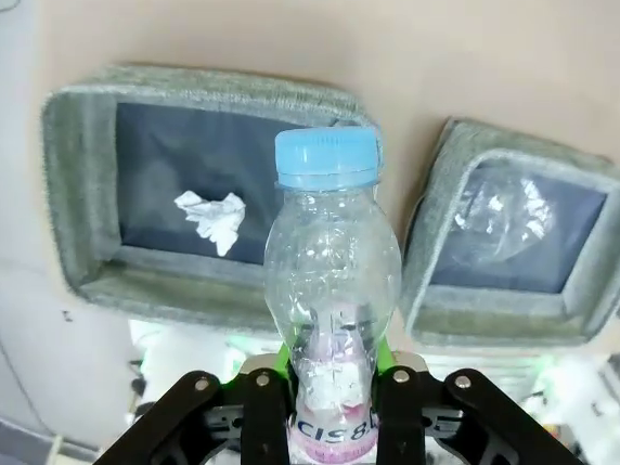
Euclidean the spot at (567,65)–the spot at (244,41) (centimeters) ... 32.4
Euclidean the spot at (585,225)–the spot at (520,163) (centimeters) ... 21.1
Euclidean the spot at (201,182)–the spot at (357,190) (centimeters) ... 29.9
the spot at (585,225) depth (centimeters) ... 40.2
